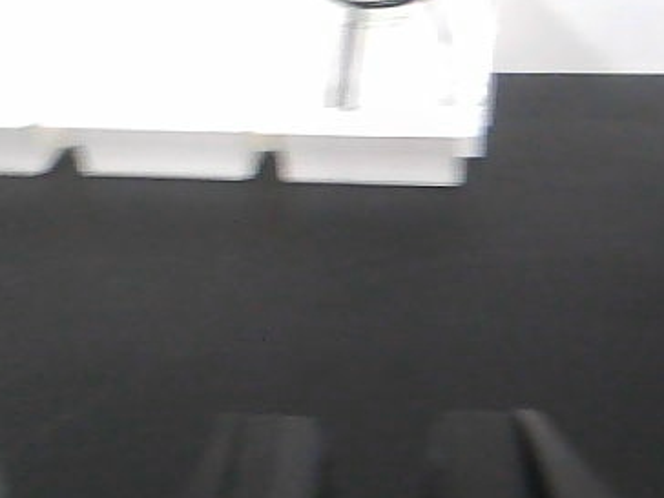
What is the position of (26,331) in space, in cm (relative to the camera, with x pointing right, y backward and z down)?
(-18.1, -54.8, 4.9)

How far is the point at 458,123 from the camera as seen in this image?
601 mm

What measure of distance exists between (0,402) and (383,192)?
11.50 inches

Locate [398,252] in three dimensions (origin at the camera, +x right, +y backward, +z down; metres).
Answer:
(0.044, -0.589, 0.003)

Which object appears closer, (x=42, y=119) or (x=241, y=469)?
(x=241, y=469)

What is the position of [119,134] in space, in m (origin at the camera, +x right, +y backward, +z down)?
(-0.153, -0.661, -0.083)

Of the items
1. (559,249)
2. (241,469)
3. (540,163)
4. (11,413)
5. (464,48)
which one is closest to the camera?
(241,469)

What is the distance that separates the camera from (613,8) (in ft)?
2.50

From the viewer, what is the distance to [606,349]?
1.644 ft

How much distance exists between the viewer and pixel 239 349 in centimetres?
52.1

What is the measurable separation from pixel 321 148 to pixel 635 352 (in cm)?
26.3

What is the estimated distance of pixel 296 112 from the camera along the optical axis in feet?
2.06

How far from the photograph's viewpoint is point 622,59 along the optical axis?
2.577ft

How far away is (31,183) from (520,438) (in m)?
0.64

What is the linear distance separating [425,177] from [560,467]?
1.826 feet

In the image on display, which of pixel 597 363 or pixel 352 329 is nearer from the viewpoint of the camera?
pixel 597 363

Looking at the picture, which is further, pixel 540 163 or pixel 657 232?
pixel 540 163

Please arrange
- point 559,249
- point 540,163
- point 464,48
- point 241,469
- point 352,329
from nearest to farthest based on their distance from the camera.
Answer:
1. point 241,469
2. point 352,329
3. point 559,249
4. point 464,48
5. point 540,163

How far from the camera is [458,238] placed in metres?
0.60

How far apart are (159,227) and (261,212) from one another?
71mm

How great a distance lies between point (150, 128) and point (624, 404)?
36.9 cm

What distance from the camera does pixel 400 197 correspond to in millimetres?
644

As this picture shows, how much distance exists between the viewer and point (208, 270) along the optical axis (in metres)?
0.59
